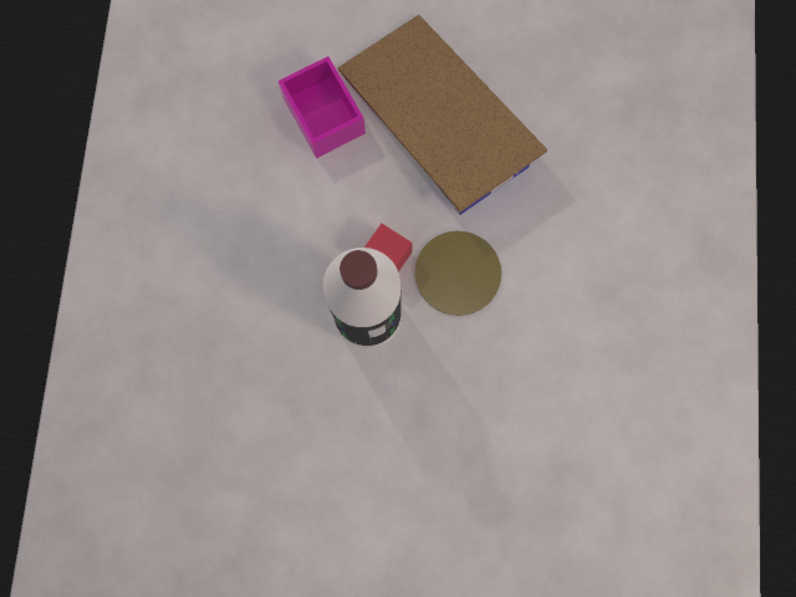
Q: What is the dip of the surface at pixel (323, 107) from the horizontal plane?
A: ~0°
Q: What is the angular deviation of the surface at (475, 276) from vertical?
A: ~90°
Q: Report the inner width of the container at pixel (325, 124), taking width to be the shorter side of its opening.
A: ~5.0 centimetres
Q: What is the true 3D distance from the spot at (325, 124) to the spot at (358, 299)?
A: ~27.8 centimetres
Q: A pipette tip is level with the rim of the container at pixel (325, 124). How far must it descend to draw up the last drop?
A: ~3.6 centimetres
